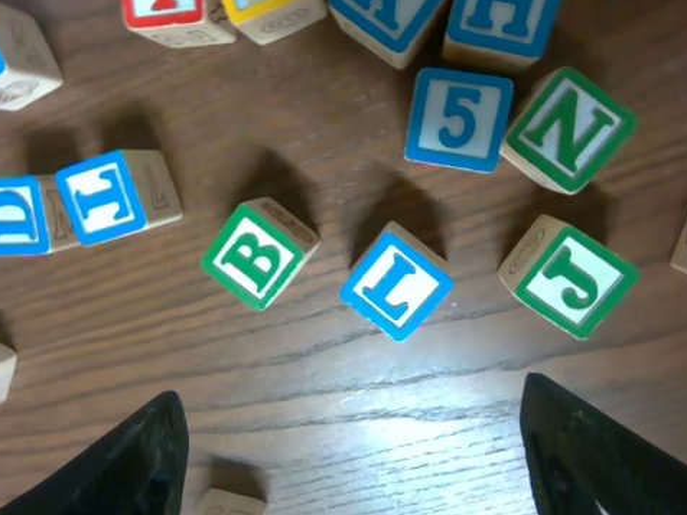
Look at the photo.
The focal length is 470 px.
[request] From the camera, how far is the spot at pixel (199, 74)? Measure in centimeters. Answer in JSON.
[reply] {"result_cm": 19.0}
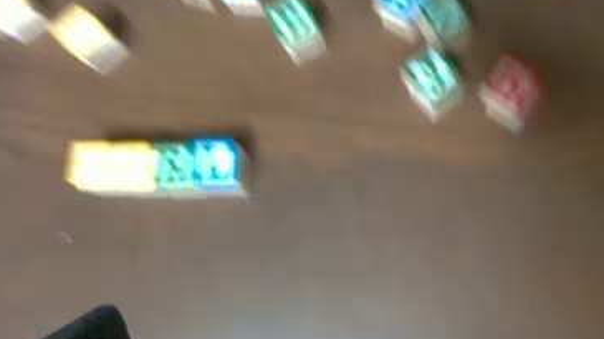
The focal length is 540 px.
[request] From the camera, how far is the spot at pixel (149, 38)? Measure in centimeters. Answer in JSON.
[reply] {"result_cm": 46.5}
